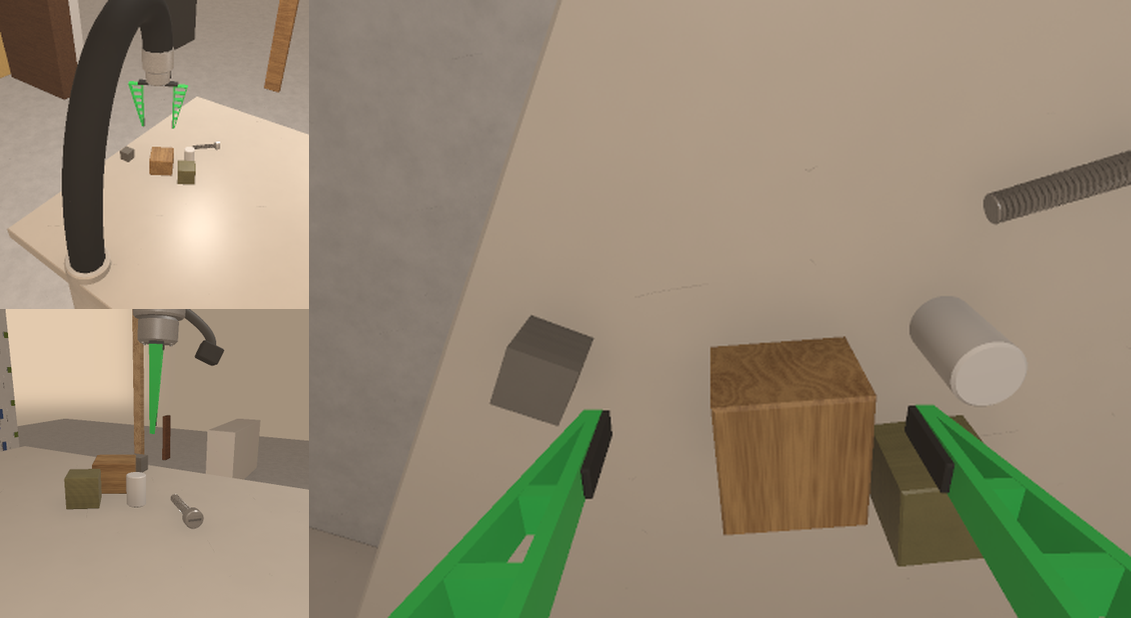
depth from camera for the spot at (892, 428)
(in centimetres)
From the look of it, the spot at (892, 428) is 22.8 cm from the camera.
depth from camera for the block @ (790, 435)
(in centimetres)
From the look of it, the block @ (790, 435) is 17.7 cm from the camera.
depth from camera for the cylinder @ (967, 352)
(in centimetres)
From the look of it, the cylinder @ (967, 352) is 17.1 cm from the camera.
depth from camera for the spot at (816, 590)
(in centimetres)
From the look of it, the spot at (816, 590) is 28.2 cm from the camera.
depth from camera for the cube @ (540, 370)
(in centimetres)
From the look of it, the cube @ (540, 370) is 18.6 cm from the camera.
